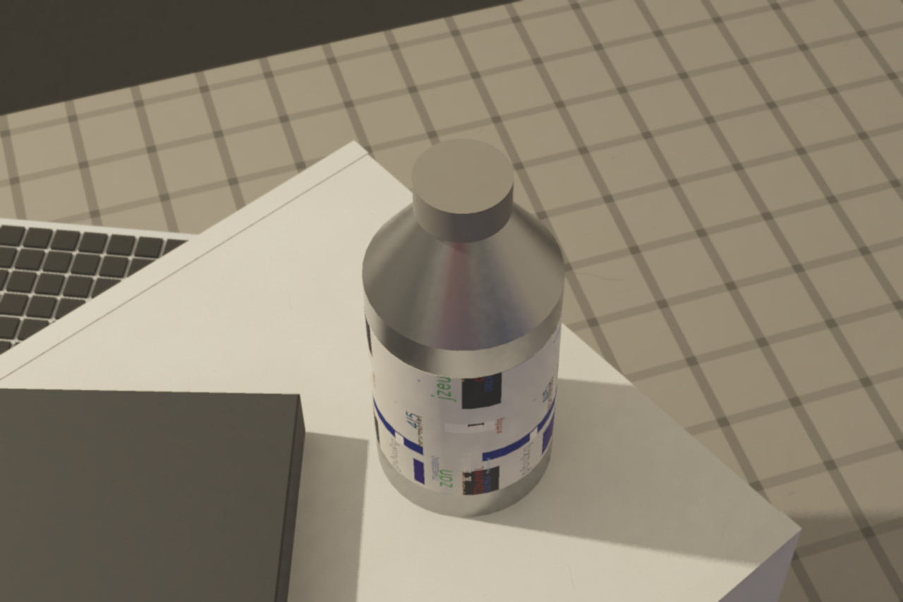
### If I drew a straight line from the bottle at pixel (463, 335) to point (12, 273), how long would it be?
Roughly 62.0 centimeters.

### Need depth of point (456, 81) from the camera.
The depth is 114.2 centimeters.

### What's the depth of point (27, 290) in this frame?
Somewhere near 100.0 centimeters.

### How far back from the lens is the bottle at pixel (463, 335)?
The depth is 46.3 centimeters.

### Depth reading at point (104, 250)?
It's about 102.5 centimeters away.

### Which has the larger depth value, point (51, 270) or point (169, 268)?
The more distant is point (51, 270).

